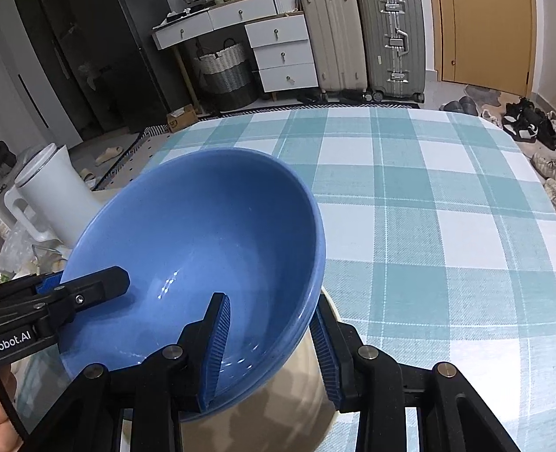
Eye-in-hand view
[INFO] the spot at <296, 402> z distance from camera (cm): 15.5
[INFO] the beige plate at <268, 437> distance from viewpoint (cm): 14.1
[INFO] depth of the white jug at <53, 195> (cm): 41.6
[INFO] farther target (the spot at <213, 355>, the spot at <254, 193>): spot at <254, 193>
